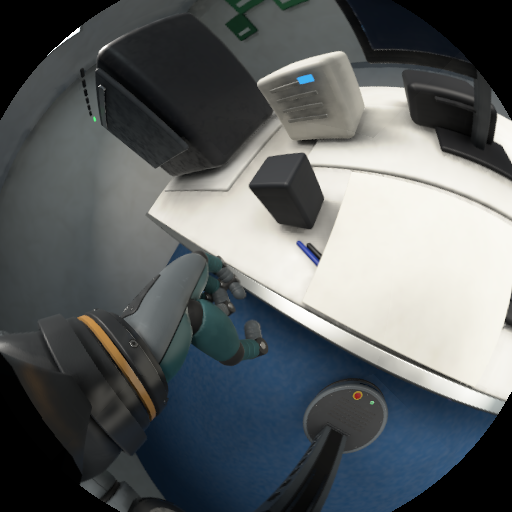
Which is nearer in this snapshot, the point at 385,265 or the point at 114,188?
the point at 385,265

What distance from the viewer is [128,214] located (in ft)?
6.002

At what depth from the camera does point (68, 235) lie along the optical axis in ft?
4.153

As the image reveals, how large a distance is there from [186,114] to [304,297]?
695mm

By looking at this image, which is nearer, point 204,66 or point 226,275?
point 226,275

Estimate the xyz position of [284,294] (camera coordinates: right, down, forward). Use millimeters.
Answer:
(52, 71, 311)

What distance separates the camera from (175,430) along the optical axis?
1082 mm

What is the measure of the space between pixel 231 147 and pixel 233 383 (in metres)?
1.534

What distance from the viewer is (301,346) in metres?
1.005

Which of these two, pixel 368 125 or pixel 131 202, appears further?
pixel 131 202

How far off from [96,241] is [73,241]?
356 mm

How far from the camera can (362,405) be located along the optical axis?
0.494 m

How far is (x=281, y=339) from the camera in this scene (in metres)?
1.099

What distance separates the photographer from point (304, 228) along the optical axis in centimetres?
34.3

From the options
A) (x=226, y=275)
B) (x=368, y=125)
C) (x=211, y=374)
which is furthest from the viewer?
(x=211, y=374)

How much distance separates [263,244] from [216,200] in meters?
0.325

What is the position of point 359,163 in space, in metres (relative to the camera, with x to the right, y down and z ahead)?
(0.246, -0.219, 0.323)

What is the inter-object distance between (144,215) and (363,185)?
2.480 m

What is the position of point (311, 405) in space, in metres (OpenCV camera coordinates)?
(0.281, 0.757, 0.622)

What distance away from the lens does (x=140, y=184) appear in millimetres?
1812

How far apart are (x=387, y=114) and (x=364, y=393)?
3.757ft

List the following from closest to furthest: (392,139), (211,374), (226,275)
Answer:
(226,275) < (392,139) < (211,374)

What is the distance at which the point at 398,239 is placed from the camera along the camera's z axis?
19.8cm
